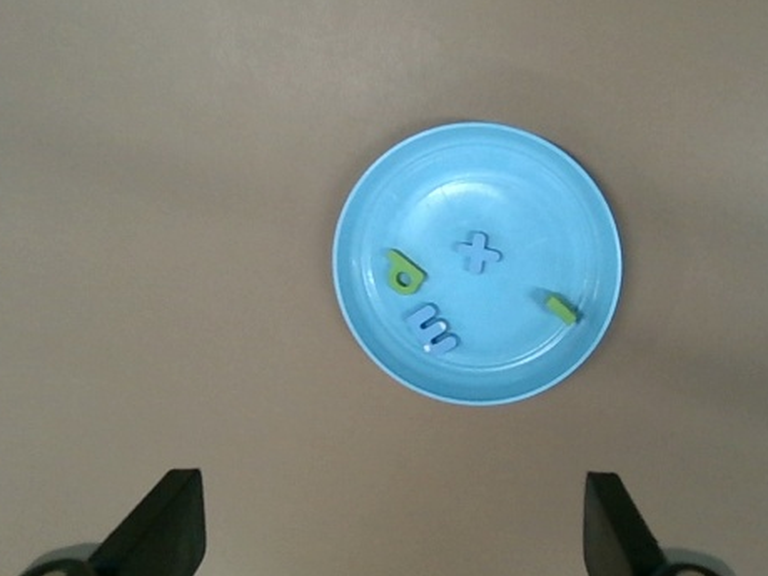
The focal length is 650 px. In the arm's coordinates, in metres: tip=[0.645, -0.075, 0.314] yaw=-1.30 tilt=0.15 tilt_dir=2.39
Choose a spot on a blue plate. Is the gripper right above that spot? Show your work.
Blue plate: pixel (480, 252)
Going straight down, the gripper lands at: (476, 277)
Gap right in the picture ≈ 0.002 m
Gap up in the picture ≈ 0.020 m
Picture right, in the arm's axes = (cos(yaw), sin(yaw)) = (cos(-1.30), sin(-1.30)) = (0.267, -0.964)
Picture up, in the arm's axes = (-sin(yaw), cos(yaw)) = (0.964, 0.267)
Move = gap right * picture right + gap up * picture up = 0.002 * (0.267, -0.964) + 0.020 * (0.964, 0.267) = (0.020, 0.003) m
New position = tip + move = (0.645, -0.075) + (0.020, 0.003) = (0.665, -0.072) m
Distance to move = sqrt(0.020^2 + 0.003^2) = 0.02022 m
Lined up (within 0.02 m)? 0.02022 >= 0.02, so no
